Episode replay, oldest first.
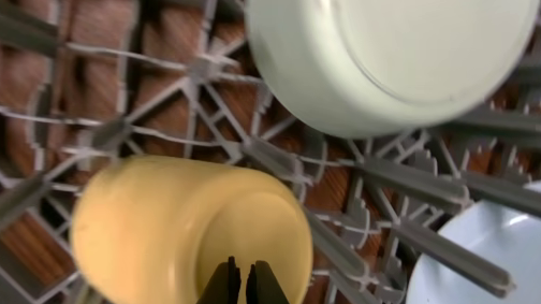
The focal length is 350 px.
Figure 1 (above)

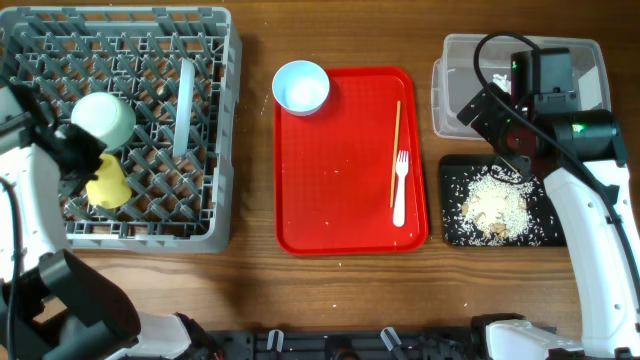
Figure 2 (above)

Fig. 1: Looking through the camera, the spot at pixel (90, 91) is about 0.19 metres away.
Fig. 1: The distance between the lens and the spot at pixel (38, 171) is 0.17 metres.
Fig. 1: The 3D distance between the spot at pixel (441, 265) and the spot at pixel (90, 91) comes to 0.23 metres.
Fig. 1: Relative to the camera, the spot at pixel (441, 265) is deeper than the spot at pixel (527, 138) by 0.05 metres.
